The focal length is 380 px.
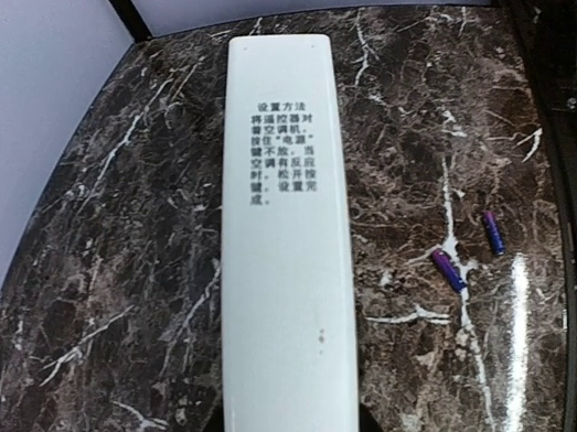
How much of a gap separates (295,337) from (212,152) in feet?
1.343

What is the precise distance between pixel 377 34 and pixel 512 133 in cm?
25.0

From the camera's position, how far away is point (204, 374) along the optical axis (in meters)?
0.322

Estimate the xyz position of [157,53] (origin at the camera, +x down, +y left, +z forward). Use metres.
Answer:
(-0.308, 0.247, 0.642)

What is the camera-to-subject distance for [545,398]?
23.2cm

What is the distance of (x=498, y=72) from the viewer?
406mm

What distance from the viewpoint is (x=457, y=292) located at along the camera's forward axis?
0.978 ft

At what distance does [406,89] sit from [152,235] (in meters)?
0.348

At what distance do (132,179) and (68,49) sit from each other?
352 mm

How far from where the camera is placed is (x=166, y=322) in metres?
0.359

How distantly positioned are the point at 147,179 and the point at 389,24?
0.412 metres

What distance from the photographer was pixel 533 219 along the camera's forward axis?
0.308m

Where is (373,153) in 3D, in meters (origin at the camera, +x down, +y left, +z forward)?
(-0.066, -0.090, 0.394)

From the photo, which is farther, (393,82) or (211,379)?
(393,82)

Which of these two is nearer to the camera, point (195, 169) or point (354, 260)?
point (354, 260)

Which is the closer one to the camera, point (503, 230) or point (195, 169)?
point (503, 230)

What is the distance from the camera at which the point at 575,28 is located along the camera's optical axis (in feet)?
0.957

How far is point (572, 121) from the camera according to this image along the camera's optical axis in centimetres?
34.4

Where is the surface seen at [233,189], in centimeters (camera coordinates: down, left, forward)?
(-0.6, 1.2, 8.4)

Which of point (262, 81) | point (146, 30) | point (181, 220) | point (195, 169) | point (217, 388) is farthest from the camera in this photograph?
point (146, 30)

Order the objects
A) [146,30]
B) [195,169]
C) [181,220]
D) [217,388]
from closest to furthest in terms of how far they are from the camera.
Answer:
[217,388]
[181,220]
[195,169]
[146,30]

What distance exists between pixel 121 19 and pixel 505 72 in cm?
75.5

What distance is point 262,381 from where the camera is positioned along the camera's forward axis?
0.233ft
